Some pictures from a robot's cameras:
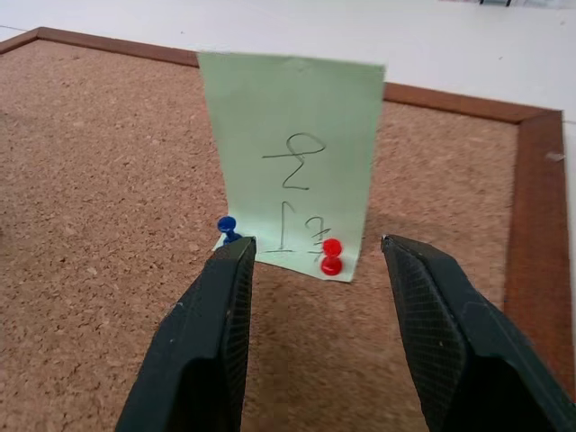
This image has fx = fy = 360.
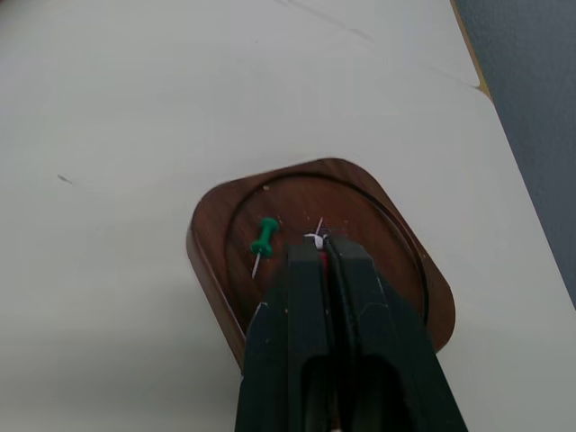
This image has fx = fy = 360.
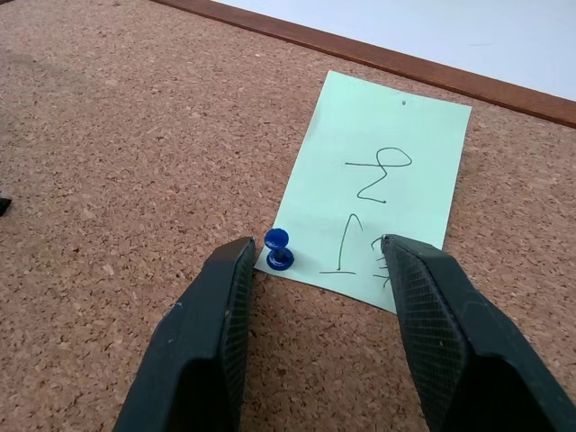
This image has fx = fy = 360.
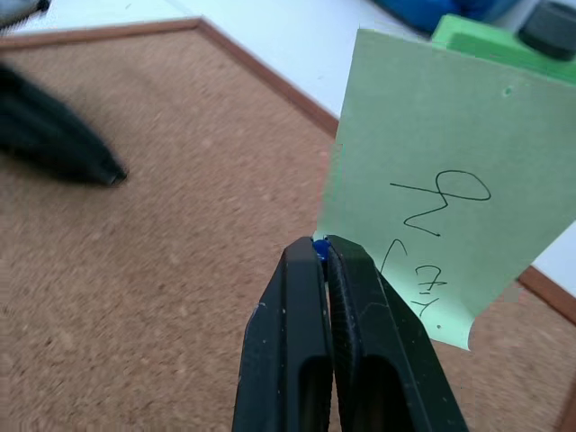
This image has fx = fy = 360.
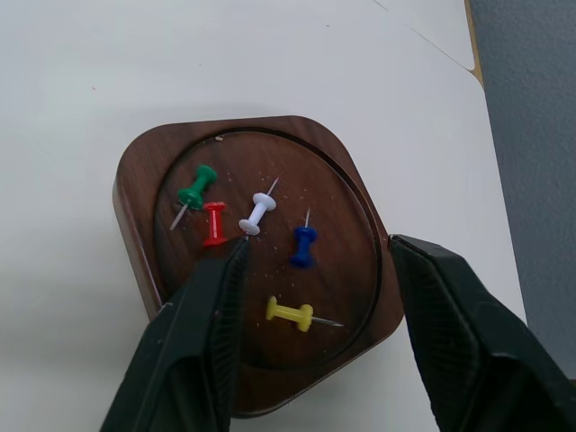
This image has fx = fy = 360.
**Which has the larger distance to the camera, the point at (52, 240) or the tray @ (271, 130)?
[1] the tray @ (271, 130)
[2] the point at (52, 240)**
1

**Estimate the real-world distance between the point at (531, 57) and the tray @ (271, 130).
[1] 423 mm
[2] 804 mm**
1

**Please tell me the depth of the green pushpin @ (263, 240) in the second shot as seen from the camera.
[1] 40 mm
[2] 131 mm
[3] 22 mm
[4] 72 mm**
2

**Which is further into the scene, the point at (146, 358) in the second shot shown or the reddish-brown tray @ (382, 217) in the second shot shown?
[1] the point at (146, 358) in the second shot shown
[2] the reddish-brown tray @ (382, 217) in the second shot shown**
2

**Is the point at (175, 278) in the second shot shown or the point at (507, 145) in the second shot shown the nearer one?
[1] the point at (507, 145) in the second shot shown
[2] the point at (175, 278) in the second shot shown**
2

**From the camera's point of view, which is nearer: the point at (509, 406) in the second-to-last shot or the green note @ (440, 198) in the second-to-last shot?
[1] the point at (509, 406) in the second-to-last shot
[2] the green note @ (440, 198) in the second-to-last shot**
2

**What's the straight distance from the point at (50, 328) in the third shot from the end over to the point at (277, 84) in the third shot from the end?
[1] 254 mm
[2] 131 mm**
2

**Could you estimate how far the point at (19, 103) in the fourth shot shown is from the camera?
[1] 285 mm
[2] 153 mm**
2

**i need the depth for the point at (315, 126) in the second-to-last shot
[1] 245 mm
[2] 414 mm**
1

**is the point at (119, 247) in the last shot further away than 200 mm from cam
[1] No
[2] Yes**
1

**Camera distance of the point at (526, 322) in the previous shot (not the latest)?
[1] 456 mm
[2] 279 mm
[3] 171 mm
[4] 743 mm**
3

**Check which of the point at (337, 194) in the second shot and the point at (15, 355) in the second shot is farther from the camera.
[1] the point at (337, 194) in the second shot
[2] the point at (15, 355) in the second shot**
1

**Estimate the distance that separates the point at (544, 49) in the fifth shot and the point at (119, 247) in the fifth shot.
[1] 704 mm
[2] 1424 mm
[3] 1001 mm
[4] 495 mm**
4

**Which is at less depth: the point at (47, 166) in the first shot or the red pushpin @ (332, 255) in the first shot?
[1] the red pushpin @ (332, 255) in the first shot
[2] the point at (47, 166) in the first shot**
1

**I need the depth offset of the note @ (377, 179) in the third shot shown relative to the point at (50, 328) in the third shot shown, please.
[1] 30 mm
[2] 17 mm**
1

